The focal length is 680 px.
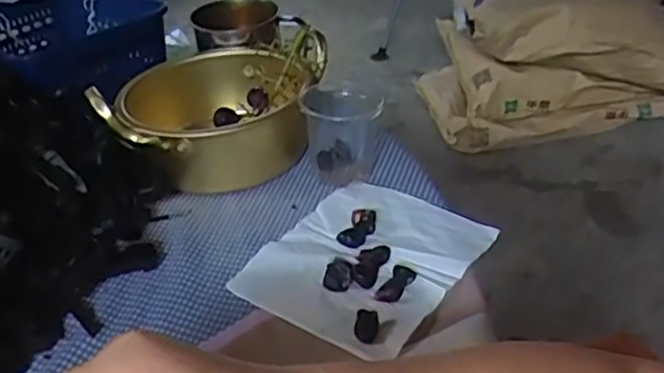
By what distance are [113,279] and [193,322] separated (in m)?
0.079

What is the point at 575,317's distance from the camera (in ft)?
4.871

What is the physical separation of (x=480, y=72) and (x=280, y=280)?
1.855 metres

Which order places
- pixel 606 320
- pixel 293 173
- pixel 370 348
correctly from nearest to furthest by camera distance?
pixel 370 348 → pixel 293 173 → pixel 606 320

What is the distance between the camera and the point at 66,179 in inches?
19.75

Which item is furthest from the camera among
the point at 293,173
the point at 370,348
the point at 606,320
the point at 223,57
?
the point at 606,320

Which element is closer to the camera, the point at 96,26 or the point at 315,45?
the point at 315,45

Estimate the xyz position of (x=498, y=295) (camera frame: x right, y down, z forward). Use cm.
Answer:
(39.2, 25.8, 159.6)

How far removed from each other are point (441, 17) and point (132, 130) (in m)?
2.047

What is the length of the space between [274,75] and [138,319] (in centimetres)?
26.4

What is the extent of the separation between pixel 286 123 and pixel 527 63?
1763 millimetres

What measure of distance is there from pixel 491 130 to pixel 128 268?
1.819 meters

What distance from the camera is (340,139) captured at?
0.591 metres

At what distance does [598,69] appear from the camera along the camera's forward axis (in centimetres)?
227.5

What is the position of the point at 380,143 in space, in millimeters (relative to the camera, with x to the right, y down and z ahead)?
(43, -38, 596)

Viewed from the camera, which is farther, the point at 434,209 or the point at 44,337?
the point at 434,209

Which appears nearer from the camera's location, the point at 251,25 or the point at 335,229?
the point at 335,229

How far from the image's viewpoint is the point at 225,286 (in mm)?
493

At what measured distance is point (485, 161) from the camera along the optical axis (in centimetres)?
207.6

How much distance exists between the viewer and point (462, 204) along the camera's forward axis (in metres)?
2.133

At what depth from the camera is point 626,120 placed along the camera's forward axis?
2.322 metres

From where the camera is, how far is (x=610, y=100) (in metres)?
2.350

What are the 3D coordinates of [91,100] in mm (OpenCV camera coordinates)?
(-199, -71, 558)
